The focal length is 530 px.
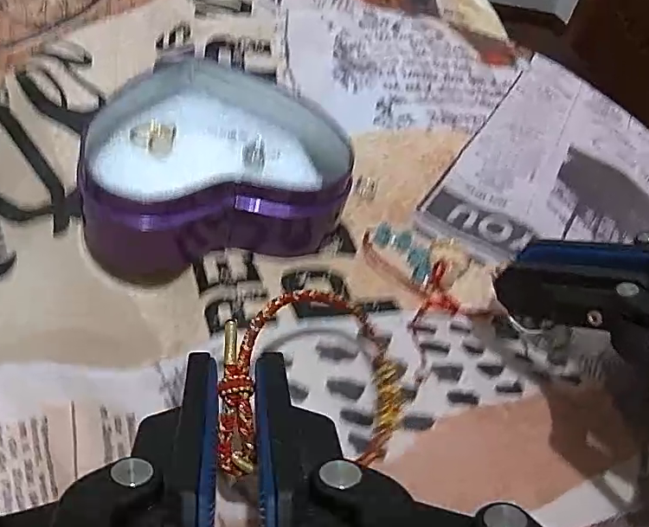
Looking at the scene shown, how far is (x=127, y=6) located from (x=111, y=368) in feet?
1.124

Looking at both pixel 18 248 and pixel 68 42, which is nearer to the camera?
pixel 18 248

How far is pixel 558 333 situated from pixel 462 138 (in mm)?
131

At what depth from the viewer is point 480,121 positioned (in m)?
0.306

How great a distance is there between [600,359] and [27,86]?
0.990 ft

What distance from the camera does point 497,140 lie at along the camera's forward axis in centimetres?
29.6

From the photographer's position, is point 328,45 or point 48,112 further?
point 328,45

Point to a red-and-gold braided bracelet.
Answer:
(330, 363)

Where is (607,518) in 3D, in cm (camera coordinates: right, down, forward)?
(8.9, 7.8, 13.3)

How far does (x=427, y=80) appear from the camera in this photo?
1.037 ft

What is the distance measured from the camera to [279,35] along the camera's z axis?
0.297 m

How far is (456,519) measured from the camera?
7.6 cm

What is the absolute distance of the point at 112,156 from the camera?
0.603 ft

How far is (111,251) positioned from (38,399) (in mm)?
58

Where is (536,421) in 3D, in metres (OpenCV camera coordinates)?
(0.072, 0.053, 0.163)

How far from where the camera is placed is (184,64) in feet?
0.727

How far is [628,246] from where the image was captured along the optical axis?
0.160 meters

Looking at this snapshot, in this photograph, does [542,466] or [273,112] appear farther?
[273,112]
